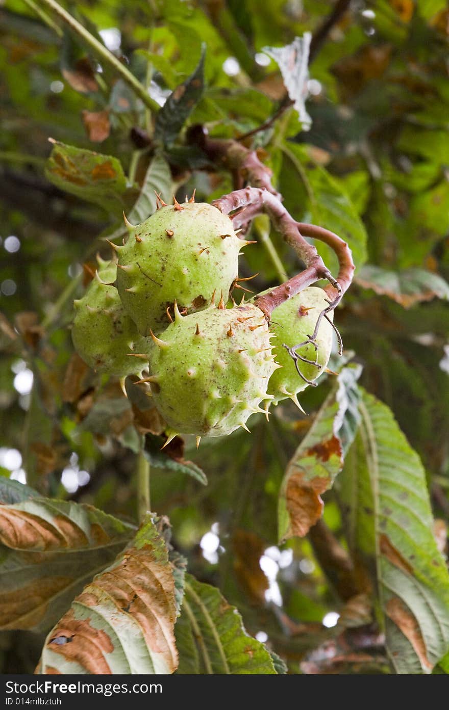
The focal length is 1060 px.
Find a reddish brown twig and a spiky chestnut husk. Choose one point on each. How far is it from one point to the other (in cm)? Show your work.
Reddish brown twig: pixel (303, 250), depth: about 41.9 cm
Spiky chestnut husk: pixel (211, 370), depth: about 37.6 cm
Difference in the image plane: about 5.9 cm
Depth difference = 41.9 - 37.6 = 4.3 cm
Total distance = sqrt(difference in the image plane^2 + depth difference^2) = sqrt(5.9^2 + 4.3^2) = 7.3 cm
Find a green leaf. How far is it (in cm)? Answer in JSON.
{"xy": [319, 457], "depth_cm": 50.5}
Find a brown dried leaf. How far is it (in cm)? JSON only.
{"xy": [121, 616], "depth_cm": 43.1}
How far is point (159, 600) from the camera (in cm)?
44.1
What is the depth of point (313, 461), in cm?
50.5
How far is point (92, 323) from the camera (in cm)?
43.6
